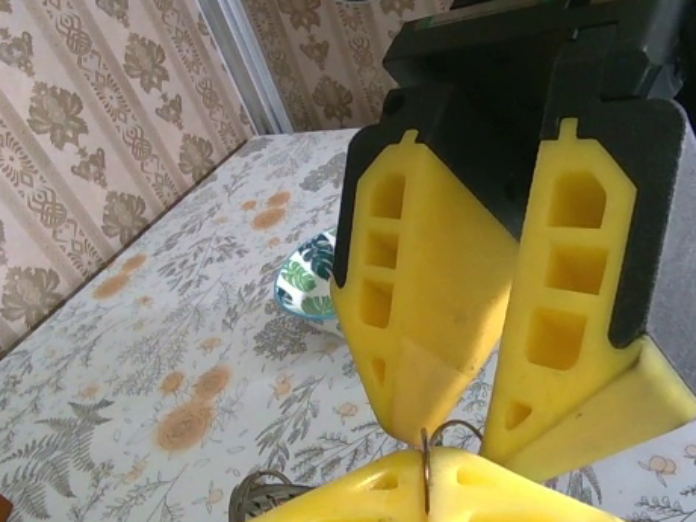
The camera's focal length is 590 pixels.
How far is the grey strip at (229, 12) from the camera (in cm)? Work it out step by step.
True size ≈ 5.5 cm
Edge pixels: (207, 23), (243, 7)
Apparent size = √((243 − 207)² + (23 − 7)²) = 39 px
Distance = focal length × true size ÷ apparent size = 590 × 5.5 ÷ 39 = 83.2 cm
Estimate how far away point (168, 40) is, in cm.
75.7
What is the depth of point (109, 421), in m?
0.46
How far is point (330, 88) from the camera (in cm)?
85.2
